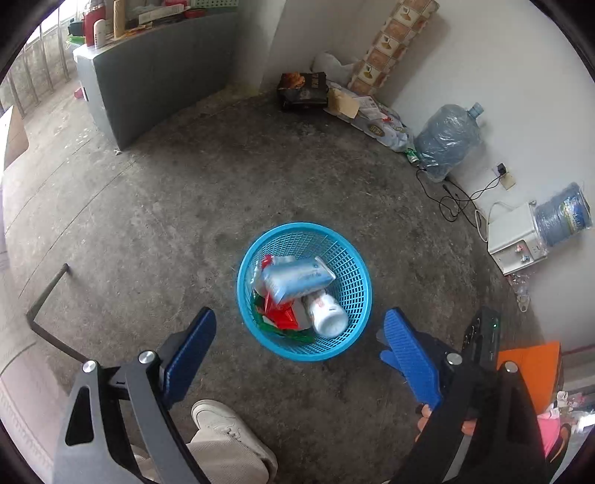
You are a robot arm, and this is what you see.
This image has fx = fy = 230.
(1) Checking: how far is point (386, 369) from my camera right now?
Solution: ~23.0 inches
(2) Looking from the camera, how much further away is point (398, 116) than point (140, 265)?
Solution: ~21.2 inches
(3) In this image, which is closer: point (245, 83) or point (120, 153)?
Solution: point (120, 153)
